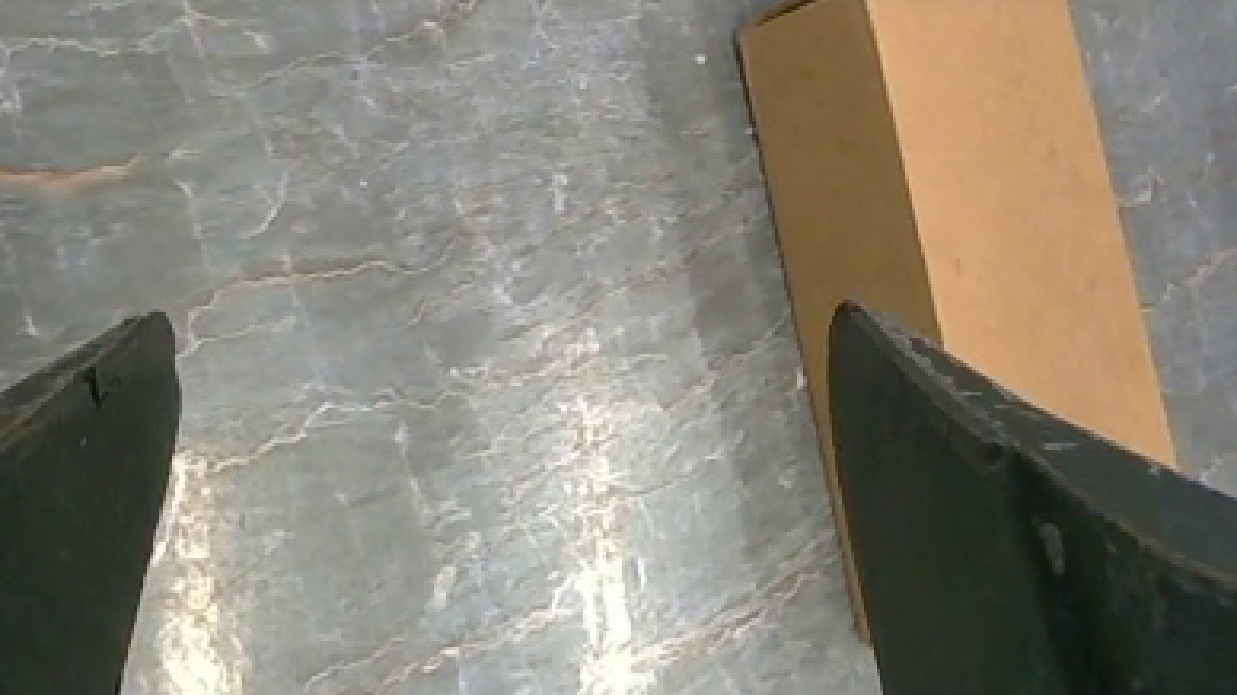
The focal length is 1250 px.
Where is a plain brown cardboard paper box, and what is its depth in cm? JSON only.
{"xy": [938, 192], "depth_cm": 32.8}
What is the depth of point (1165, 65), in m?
0.498
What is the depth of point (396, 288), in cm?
29.7
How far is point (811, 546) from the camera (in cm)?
35.1
